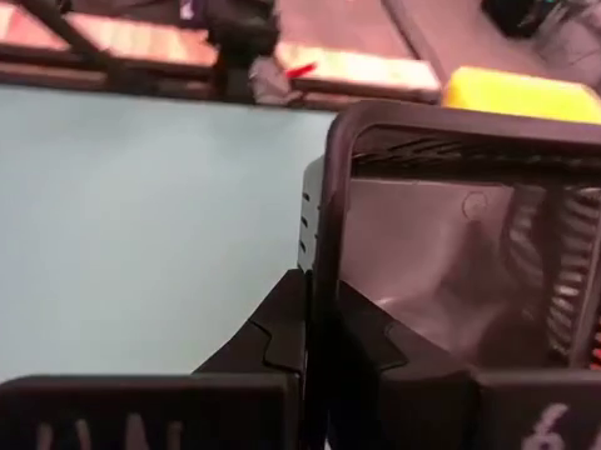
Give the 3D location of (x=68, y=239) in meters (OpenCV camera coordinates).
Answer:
(-0.224, 0.014, 0.379)

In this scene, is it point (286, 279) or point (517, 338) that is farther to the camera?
point (517, 338)

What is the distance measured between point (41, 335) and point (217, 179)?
23.7 centimetres

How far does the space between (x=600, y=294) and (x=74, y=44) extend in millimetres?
480

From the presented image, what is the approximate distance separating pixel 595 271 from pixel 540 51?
10.242ft

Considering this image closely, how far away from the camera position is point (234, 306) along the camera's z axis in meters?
0.394

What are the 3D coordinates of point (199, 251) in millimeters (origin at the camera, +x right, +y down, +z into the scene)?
(-104, 28, 415)

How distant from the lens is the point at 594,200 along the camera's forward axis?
0.173 m

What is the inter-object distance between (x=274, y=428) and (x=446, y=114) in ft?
0.231

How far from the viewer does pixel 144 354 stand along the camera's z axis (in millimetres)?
346

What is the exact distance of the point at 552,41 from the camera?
2.619 m

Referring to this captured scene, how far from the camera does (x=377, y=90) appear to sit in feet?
2.062

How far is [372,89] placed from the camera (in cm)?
62.5

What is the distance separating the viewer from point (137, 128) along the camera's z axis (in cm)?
47.8

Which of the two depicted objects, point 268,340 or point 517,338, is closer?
point 268,340

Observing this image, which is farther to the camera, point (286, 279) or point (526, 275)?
point (526, 275)

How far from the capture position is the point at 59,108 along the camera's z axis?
0.460m
